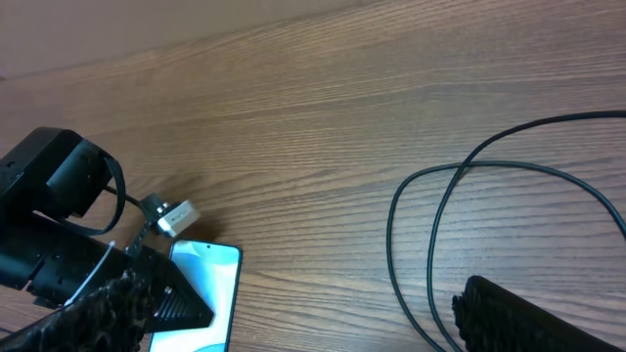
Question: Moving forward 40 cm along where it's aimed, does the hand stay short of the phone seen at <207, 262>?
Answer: no

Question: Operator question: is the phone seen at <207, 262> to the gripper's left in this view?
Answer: yes

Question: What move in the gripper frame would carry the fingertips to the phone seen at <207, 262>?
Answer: left: 11.8 cm / down: 17.0 cm / forward: 21.5 cm

